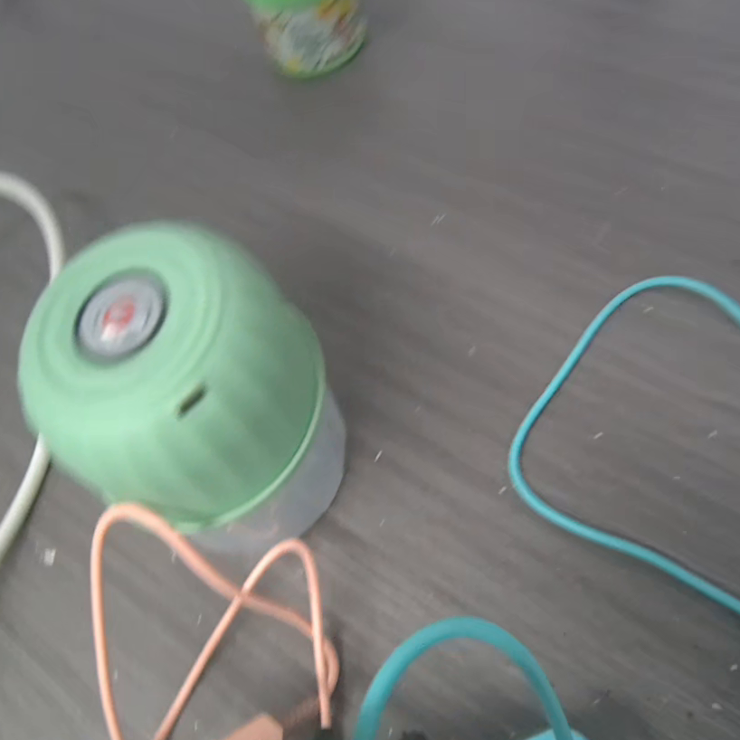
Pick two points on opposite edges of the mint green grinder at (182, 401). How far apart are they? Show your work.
Actual size ≈ 7.8 cm
Opposite edges: (115, 501), (269, 276)
Size in pixels = √((269 - 115)² + (501 - 276)²) = 273 px
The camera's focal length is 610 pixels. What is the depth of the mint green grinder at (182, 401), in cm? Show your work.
Depth = focal length · actual size / size in pixels = 610 · 7.8 / 273 = 17.4 cm
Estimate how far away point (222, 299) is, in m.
0.17
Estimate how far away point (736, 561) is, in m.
0.22
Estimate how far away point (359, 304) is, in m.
0.30
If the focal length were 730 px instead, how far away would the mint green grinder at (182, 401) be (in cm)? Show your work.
Depth = focal length · actual size / size in pixels = 730 · 7.8 / 273 = 20.9 cm
